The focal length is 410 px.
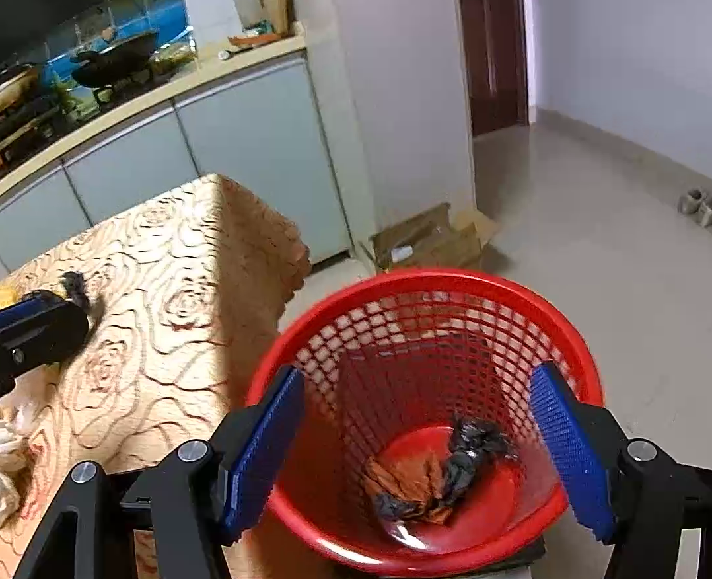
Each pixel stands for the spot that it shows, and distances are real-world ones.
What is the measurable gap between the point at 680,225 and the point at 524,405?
4.715 ft

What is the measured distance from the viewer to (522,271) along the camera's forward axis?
47.80 inches

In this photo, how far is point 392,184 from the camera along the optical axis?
1.02 m

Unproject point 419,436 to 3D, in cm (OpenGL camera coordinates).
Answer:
(5.8, -14.3, -37.4)

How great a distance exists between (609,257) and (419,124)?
78.2cm

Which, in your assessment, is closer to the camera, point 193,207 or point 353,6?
point 193,207

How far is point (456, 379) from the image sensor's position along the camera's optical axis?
0.34 metres

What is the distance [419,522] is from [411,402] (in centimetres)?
11.1

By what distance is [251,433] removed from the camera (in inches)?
3.38

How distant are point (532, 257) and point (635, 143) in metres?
0.99

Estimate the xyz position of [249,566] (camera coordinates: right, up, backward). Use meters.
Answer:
(-0.056, -0.132, -0.158)

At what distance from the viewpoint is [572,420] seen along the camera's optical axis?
0.266 feet

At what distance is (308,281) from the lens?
1419 millimetres

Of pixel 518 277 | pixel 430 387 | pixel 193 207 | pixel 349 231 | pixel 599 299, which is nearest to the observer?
pixel 430 387

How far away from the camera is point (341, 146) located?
1.05 m

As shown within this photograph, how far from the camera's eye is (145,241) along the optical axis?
433 mm

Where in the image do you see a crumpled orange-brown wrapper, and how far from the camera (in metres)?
(405,486), 0.303 metres

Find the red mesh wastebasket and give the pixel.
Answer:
[428, 417]

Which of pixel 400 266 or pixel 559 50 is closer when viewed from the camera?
pixel 400 266
